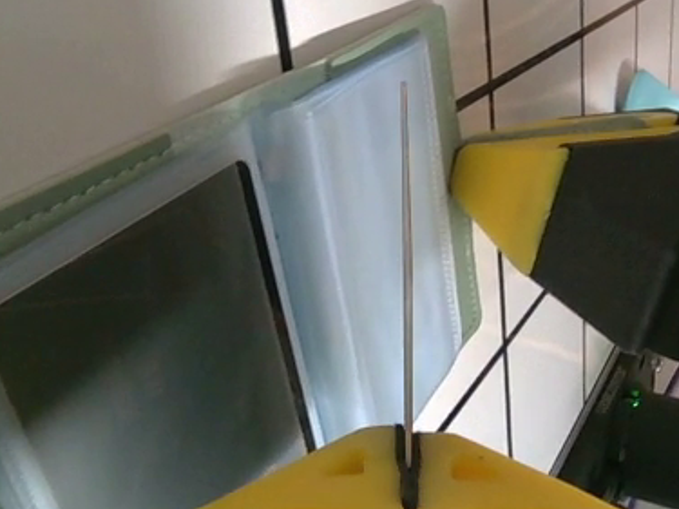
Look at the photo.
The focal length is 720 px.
By my estimate, point [114, 415] is 11.4 cm from the camera.
Point [288, 223] has a depth from the camera of 14.2 cm.
Seen from the camera, of the thin credit card at pixel [404, 259] and point [274, 276] the further one is the thin credit card at pixel [404, 259].
Measured in 3D, the distance from the thin credit card at pixel [404, 259] to the dark grey card at pixel [134, 348] is 8.5 cm.
The dark grey card at pixel [134, 348] is at a depth of 11.5 cm.
